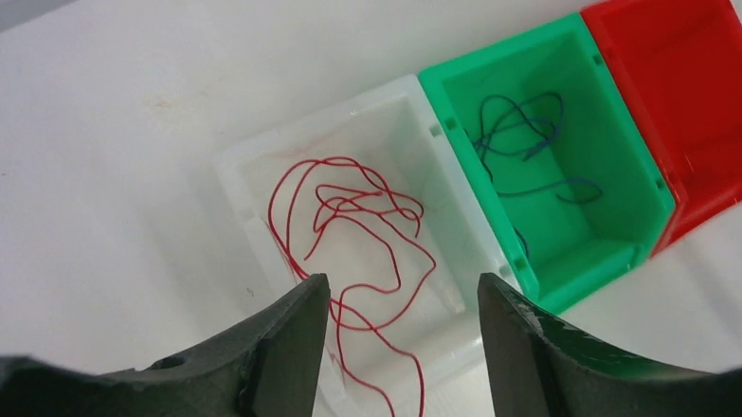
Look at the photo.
Hey, the gripper's getting a bit close to the green tray at (592, 239) — which way should it scoot sideways to line up?
Right

Would you say the gripper sits to the left of the red box at (701, 99)?
Yes

Which vertical direction in the frame gets the red box at (701, 99) over to the green tray at (592, 239)?
Down

